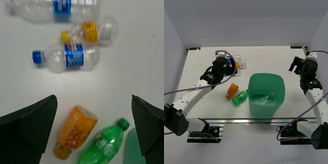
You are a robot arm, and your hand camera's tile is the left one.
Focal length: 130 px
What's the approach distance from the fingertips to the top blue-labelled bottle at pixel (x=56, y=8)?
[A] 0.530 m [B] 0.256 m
[B] 0.256 m
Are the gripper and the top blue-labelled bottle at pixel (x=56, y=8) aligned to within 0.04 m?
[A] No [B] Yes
[A] No
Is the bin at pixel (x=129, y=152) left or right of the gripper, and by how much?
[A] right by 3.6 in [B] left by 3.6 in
[A] right by 3.6 in
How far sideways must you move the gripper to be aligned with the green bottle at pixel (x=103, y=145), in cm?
right by 1.6 cm
